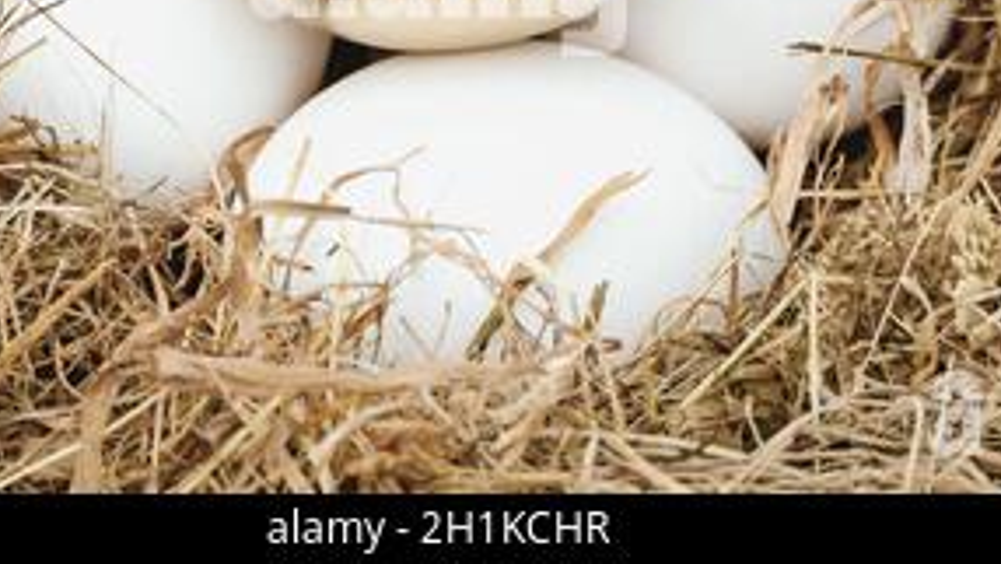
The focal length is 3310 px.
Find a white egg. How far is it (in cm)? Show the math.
Pixel: (509, 197)
Endpoints: (250, 190), (761, 204)
Span in the image = √((761 - 250)² + (204 - 190)²) = 511 px
Actual span ≈ 5.4 cm
Depth = focal length × actual span / span in the image = 3310 × 5.4 / 511 = 35.0 cm
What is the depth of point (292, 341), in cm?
34.3
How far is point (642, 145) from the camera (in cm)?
35.2
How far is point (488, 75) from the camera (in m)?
0.36
